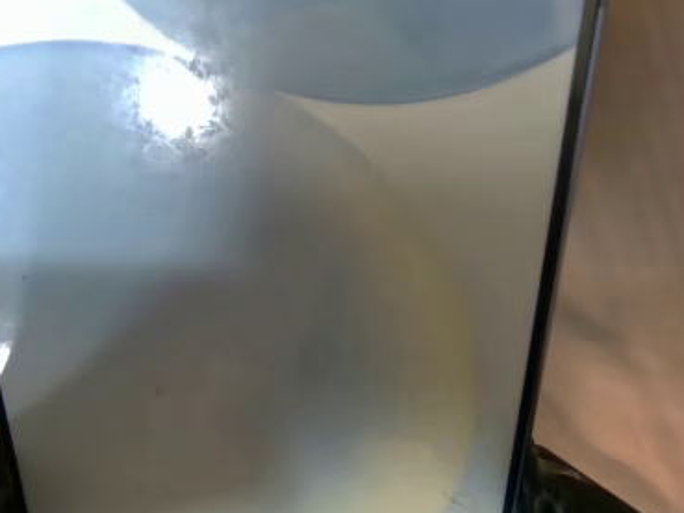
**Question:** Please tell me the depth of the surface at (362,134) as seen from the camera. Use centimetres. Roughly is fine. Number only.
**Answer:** 7

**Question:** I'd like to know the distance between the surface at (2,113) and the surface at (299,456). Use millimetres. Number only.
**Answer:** 57

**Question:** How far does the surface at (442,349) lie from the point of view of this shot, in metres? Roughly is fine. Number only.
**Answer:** 0.08

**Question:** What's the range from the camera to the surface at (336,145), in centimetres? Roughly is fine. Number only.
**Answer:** 7

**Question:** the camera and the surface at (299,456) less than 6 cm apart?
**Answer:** No.

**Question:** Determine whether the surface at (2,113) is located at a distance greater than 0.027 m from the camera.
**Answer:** Yes.

